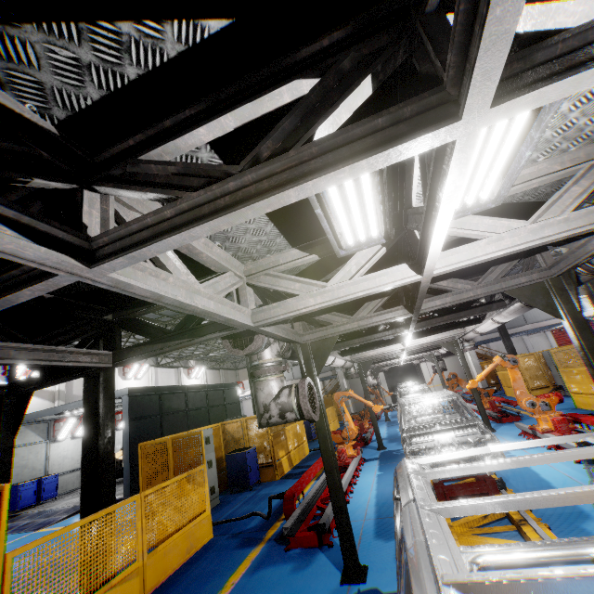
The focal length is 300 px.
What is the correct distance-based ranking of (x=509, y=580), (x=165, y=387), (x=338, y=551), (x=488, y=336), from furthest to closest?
(x=488, y=336), (x=165, y=387), (x=338, y=551), (x=509, y=580)

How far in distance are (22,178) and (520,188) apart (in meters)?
3.88

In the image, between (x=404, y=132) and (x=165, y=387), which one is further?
(x=165, y=387)

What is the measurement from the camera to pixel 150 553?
206 inches

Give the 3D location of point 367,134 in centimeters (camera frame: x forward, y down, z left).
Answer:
(132, -72, -31)

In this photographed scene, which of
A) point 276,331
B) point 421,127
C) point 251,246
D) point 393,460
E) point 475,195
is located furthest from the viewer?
point 393,460

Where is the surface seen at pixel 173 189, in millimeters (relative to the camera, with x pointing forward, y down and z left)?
(1580, -570, 659)

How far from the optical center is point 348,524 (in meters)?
4.36

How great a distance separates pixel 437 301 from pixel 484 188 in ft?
8.31

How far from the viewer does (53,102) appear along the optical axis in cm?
154

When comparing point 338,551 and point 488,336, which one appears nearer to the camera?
point 338,551

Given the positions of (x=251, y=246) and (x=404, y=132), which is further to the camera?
(x=251, y=246)

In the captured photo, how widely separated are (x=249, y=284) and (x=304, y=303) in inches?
32.2

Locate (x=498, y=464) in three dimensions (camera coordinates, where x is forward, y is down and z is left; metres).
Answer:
(2.02, 1.14, -1.37)

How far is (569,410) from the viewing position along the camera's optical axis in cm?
1127

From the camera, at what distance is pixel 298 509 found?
617 centimetres

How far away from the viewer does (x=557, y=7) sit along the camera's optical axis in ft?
3.85

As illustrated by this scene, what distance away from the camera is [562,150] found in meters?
2.85

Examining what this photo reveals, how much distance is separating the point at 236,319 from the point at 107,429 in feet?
16.8

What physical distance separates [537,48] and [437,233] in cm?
108

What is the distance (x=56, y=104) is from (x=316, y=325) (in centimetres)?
583

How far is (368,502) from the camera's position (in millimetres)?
6750

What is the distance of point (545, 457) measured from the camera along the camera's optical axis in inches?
76.9
